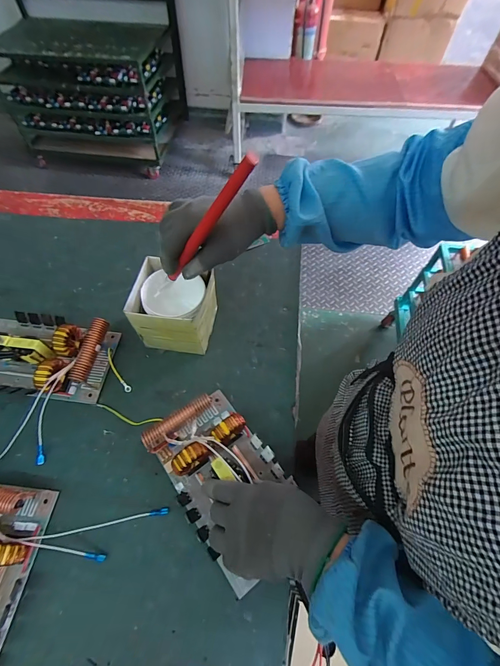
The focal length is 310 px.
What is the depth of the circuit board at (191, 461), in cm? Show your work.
Opposite edges: (152, 425), (256, 585)
Real size ~ 24.9 cm
Apparent size = sqrt((256 - 152)**2 + (585 - 425)**2) = 191 px
Depth = focal length * real size / apparent size = 310 * 24.9 / 191 = 40.4 cm
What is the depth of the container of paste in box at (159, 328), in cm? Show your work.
Opposite edges: (127, 298), (214, 320)
Real size ~ 14.7 cm
Apparent size = sqrt((214 - 127)**2 + (320 - 298)**2) = 90 px
Depth = focal length * real size / apparent size = 310 * 14.7 / 90 = 50.6 cm
